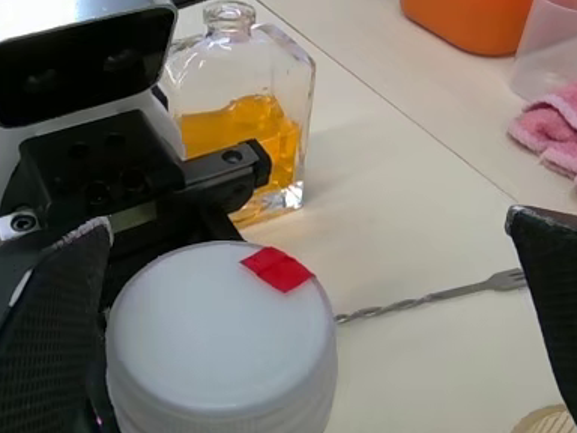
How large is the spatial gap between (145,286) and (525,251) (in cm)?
6.3

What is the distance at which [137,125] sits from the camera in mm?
154

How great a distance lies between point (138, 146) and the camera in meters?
0.150

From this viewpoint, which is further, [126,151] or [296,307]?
[126,151]

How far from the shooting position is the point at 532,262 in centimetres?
9.6

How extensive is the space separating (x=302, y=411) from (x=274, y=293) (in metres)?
0.019

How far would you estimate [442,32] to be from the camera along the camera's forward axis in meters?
0.598

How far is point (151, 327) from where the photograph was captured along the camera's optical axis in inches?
3.67

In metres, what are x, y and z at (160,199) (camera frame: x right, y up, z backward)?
(-0.033, 0.005, -0.149)

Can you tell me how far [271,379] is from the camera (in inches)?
3.43

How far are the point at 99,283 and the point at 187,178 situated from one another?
0.070 metres

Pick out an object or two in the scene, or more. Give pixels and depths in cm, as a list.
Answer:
- white cap (221,348): 9.1 cm

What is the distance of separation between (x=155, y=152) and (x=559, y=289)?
0.329ft

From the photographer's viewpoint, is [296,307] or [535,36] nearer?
[296,307]

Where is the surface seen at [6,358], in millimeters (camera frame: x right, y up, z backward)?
(-30, -15, -62)

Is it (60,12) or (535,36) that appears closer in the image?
(60,12)

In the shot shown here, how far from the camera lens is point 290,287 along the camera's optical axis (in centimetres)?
10.0

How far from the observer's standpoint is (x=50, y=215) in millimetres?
135
